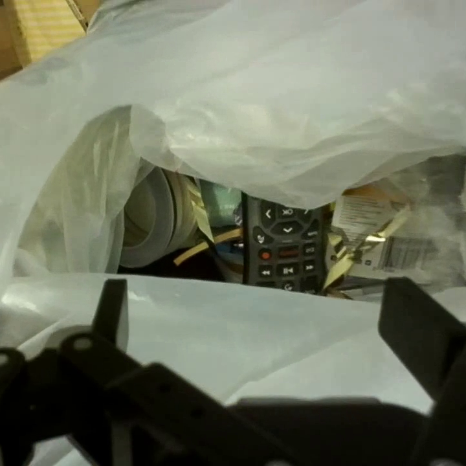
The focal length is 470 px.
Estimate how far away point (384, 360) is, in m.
0.20
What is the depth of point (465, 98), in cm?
14.2
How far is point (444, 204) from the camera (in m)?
0.24
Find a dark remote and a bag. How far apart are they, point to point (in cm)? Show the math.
Dark remote: pixel (284, 230), depth ~ 26.6 cm
Bag: pixel (278, 99), depth ~ 13.2 cm
Gap in the image plane ~ 4.9 cm
Depth gap = 26.6 - 13.2 = 13.4 cm
Total distance = sqrt(gap in the image plane**2 + depth gap**2) = sqrt(4.9**2 + 13.4**2) = 14.3 cm
